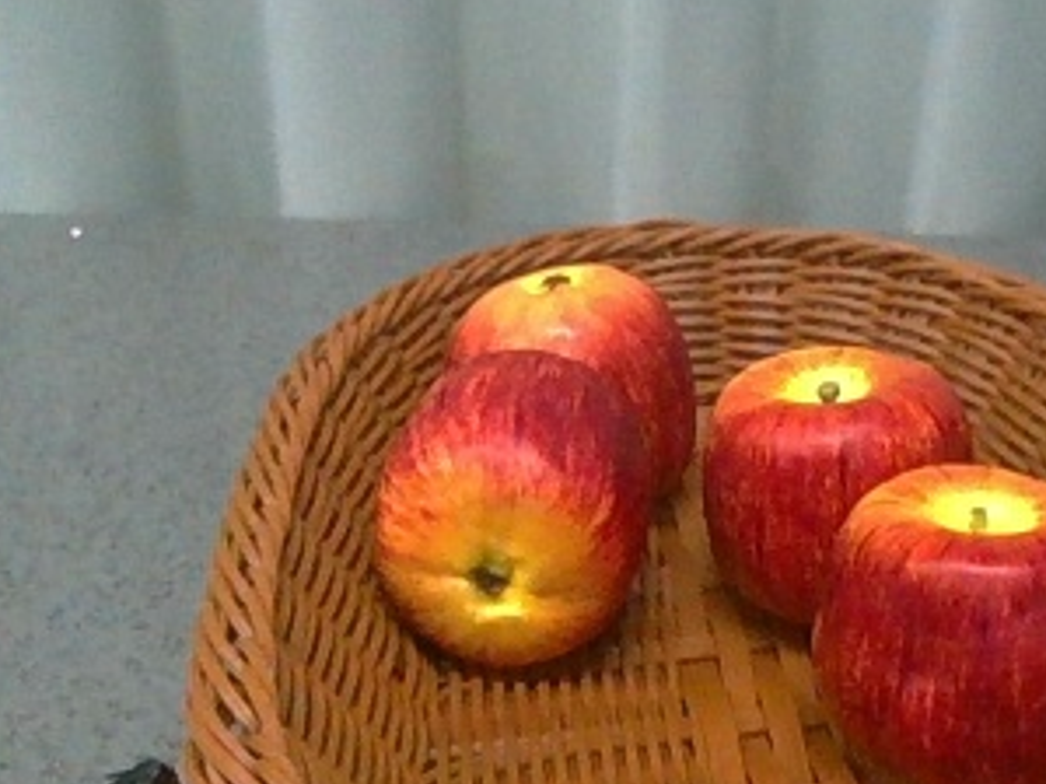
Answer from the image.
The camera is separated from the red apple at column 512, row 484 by three hundred eleven millimetres.
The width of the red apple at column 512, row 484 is sixty-three millimetres.
